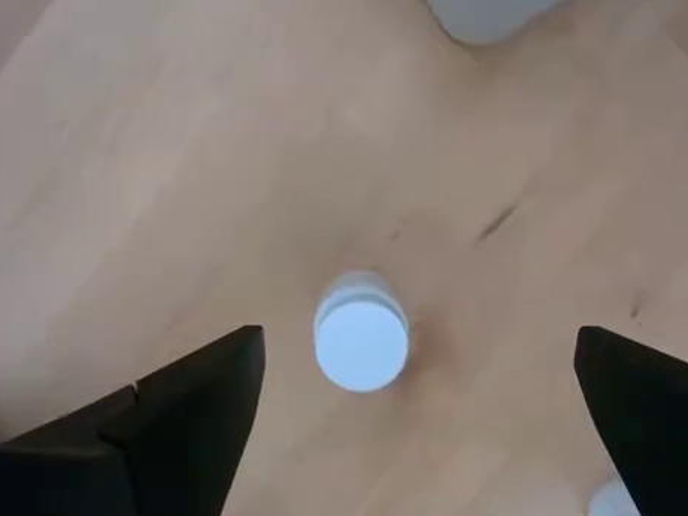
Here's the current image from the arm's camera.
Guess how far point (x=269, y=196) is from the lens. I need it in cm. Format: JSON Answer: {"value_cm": 24.8}
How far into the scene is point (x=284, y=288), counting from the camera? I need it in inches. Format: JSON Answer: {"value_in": 9.9}
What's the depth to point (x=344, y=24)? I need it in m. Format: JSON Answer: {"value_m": 0.241}
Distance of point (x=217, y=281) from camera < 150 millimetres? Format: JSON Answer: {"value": false}
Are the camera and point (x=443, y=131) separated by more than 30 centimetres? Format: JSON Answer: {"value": false}
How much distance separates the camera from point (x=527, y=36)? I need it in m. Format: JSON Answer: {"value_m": 0.243}
